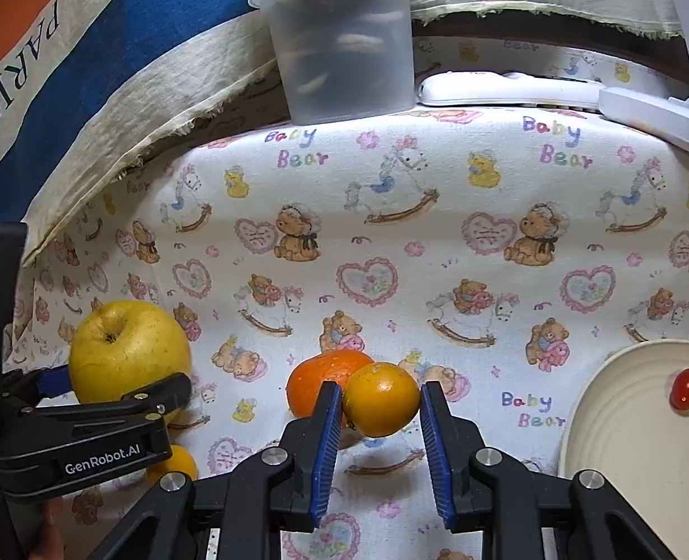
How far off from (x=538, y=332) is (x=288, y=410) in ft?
0.53

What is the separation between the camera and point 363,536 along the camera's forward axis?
12.2 cm

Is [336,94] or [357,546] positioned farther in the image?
[336,94]

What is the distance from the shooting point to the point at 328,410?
97 mm

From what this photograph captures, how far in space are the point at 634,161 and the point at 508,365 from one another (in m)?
0.14

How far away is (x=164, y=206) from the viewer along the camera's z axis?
20.7cm

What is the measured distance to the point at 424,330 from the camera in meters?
0.21

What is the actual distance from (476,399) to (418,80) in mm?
228

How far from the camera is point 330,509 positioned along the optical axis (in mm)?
137

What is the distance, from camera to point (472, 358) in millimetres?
196

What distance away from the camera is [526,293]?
17.7 cm

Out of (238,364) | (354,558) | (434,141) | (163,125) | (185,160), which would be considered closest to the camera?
(354,558)

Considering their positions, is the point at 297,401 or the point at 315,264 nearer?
the point at 297,401

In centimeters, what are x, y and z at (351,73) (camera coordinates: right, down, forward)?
(0.1, -10.9, 15.8)

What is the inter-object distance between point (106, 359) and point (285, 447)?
139 mm

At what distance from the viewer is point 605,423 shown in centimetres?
13.1

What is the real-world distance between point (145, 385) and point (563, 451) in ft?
0.69

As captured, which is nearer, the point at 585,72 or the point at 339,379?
the point at 339,379

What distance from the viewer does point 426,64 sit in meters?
0.23

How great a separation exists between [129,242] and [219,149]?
123 mm

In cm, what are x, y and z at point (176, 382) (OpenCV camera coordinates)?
(-9.7, 5.6, 17.3)

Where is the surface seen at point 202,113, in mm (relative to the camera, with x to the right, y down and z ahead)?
(-87, -100, 178)

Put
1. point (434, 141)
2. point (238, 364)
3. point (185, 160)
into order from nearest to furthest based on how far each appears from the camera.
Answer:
1. point (434, 141)
2. point (185, 160)
3. point (238, 364)
